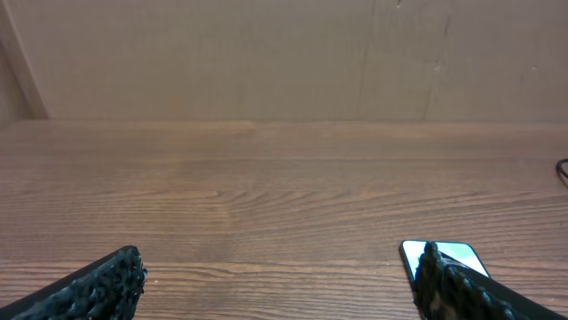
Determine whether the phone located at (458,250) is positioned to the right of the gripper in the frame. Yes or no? yes
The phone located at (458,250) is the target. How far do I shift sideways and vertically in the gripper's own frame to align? right by 0.182m and down by 0.144m
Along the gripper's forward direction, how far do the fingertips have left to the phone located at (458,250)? 0.159m
